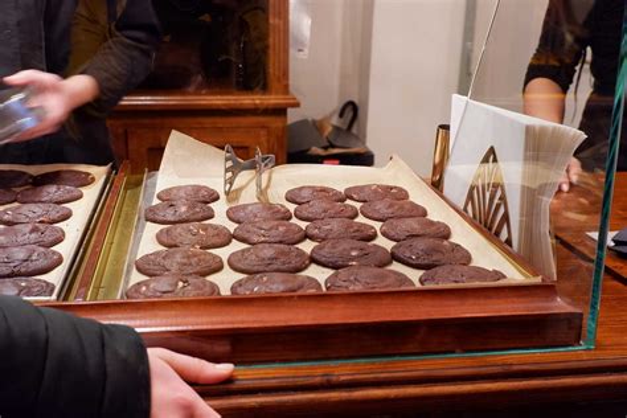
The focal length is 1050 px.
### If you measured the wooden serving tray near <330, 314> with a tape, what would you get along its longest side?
19.8 in

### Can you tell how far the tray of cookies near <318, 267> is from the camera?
47.2 in

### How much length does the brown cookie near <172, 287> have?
3.6 in

